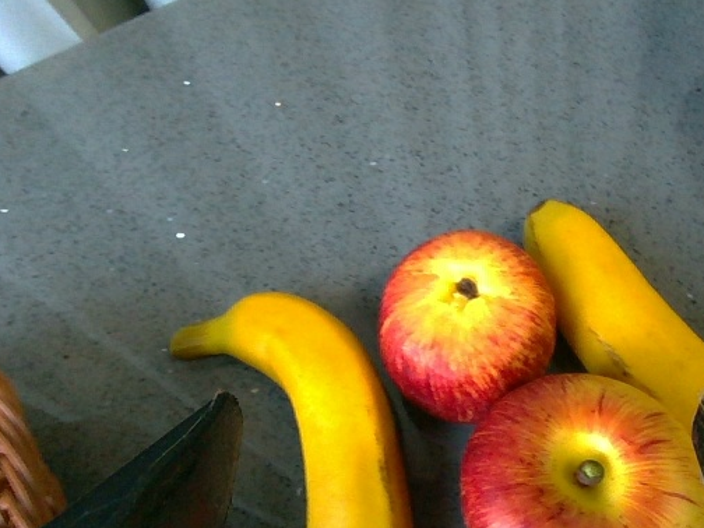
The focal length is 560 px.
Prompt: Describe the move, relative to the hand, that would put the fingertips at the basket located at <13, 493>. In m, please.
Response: Left by 0.127 m, then down by 0.063 m, then forward by 0.036 m

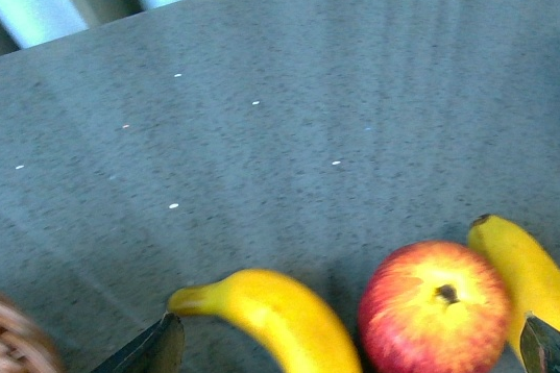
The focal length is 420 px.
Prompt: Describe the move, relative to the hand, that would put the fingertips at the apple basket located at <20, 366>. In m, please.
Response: Left by 0.116 m, then down by 0.047 m, then forward by 0.032 m

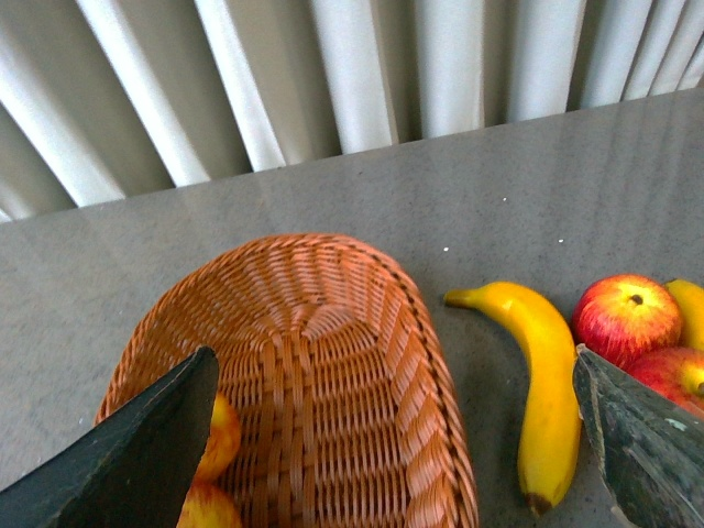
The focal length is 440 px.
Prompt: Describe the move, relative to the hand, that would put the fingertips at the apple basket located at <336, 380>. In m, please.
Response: Left by 0.020 m, then down by 0.173 m, then forward by 0.175 m

